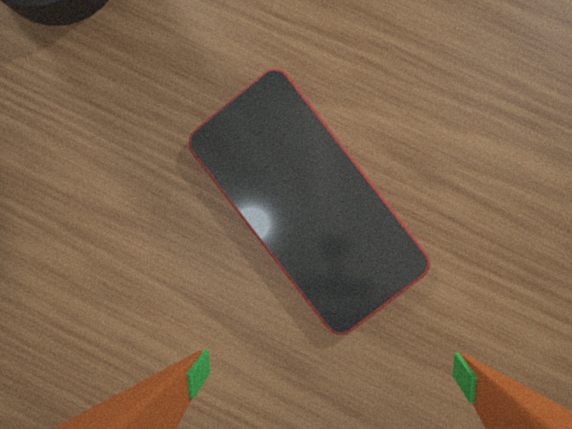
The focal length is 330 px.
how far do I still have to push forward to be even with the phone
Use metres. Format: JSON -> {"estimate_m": 0.081}
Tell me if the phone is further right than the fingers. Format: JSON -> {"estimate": false}
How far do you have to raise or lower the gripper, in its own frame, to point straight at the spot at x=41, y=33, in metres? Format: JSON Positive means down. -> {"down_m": -0.158}
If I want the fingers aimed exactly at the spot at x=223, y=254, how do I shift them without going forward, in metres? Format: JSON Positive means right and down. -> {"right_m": -0.066, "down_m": -0.023}
